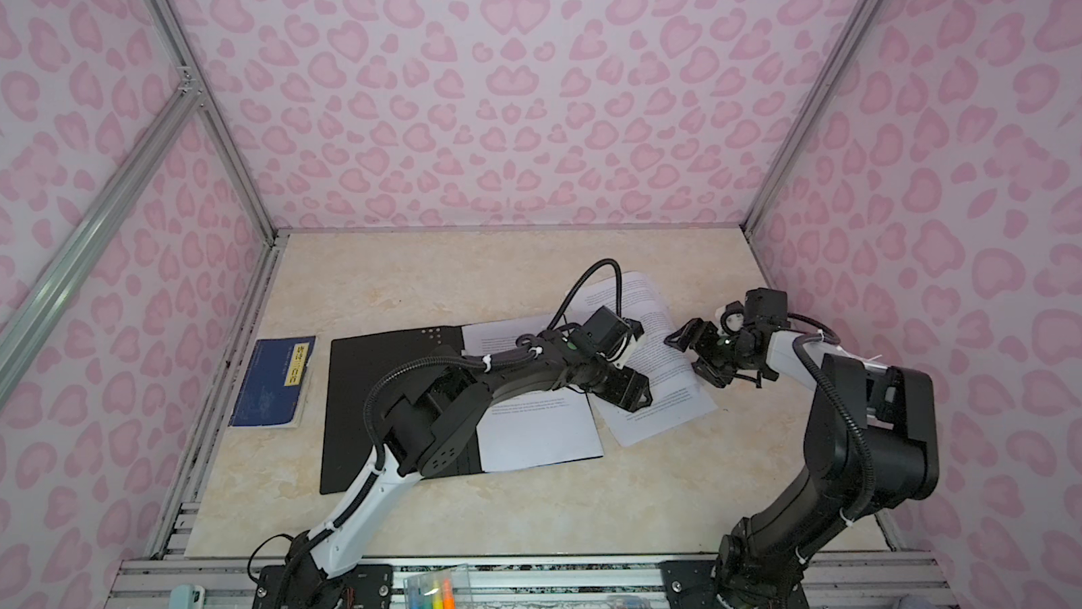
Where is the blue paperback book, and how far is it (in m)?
(273, 385), 0.956 m
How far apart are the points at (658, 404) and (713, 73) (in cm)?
63.9
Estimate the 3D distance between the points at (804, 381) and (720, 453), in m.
0.327
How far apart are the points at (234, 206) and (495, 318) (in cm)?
64.3
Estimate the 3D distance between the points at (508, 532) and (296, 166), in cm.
85.9
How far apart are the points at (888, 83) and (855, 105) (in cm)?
6.9
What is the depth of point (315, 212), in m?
1.227
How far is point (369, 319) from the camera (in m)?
1.069
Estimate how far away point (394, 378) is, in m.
0.515
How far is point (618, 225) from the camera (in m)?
1.264
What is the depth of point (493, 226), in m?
1.267
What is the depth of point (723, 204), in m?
1.223
